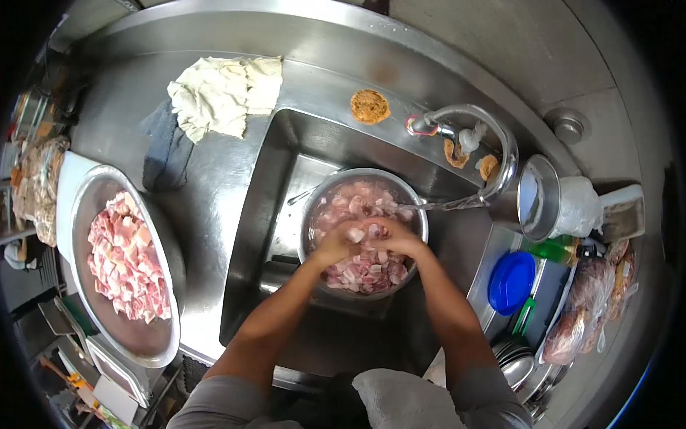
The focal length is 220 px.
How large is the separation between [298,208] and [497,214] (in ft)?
1.907

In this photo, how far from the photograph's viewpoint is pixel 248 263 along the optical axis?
1.903ft

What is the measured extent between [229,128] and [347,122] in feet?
0.700

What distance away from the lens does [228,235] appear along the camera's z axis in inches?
14.46

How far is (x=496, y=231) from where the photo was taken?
430mm

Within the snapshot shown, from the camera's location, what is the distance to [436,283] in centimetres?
40.4

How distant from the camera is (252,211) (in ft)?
1.813

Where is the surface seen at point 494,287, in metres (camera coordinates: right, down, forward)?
(0.358, 0.170, 0.419)

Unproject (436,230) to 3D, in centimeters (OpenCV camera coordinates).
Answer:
(28.1, 4.7, 62.9)

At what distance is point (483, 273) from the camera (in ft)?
1.432

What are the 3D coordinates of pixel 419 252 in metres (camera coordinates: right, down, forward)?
(0.161, 0.079, 0.448)

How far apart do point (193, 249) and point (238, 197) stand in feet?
0.473

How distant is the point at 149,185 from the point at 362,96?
0.450m

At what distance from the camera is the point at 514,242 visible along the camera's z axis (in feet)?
1.433

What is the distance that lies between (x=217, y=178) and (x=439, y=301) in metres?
0.480

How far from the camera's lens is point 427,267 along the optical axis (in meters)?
0.426

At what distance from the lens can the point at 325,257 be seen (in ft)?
1.602

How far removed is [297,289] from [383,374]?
0.241m
